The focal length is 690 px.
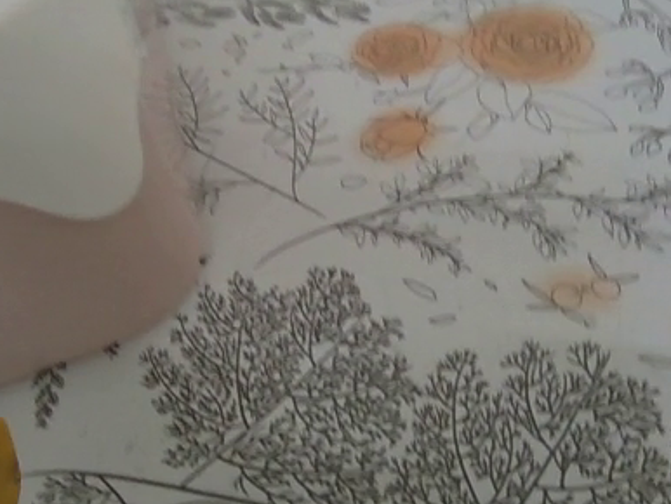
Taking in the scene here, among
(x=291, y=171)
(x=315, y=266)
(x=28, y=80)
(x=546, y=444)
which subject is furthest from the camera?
(x=291, y=171)

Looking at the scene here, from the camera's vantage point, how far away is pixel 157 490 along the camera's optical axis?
0.478 feet

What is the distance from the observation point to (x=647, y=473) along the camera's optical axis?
13.4cm

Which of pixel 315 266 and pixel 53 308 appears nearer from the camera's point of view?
pixel 53 308

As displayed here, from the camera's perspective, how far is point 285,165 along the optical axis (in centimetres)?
19.6

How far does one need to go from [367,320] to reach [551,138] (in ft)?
0.25

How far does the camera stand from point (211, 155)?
0.20 metres

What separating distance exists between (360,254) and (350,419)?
0.04m

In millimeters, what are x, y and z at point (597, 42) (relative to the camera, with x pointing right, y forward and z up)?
(82, 209, 65)

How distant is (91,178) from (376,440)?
0.255ft

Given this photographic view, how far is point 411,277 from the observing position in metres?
0.17

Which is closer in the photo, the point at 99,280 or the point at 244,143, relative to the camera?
the point at 99,280

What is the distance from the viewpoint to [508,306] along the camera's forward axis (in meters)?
0.16

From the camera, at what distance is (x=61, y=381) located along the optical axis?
16.4 centimetres

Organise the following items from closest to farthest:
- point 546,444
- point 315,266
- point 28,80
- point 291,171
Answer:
point 28,80, point 546,444, point 315,266, point 291,171

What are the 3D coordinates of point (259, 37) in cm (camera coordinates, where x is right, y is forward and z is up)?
(-2.7, 23.4, 7.5)

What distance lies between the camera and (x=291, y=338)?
6.39 inches

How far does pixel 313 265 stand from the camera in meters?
0.17

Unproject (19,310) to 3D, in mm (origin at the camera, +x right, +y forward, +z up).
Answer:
(-66, 144, -12)

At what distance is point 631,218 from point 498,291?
0.04m

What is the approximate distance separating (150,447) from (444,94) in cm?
12.7

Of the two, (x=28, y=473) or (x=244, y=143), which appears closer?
(x=28, y=473)

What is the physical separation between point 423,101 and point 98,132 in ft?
0.36
